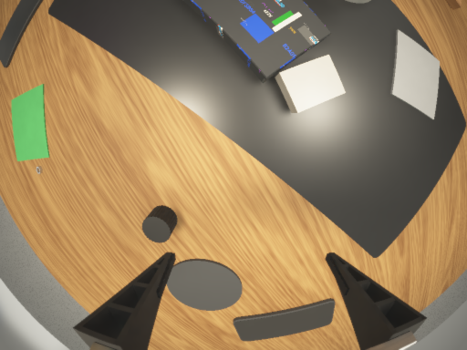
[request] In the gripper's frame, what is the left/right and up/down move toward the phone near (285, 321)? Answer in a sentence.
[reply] The move is 0.064 m to the right and 0.207 m down.
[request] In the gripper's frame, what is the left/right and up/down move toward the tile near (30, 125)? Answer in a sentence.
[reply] The move is 0.282 m to the left and 0.082 m up.
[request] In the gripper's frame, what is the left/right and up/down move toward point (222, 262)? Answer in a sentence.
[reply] The move is 0.024 m to the left and 0.091 m down.
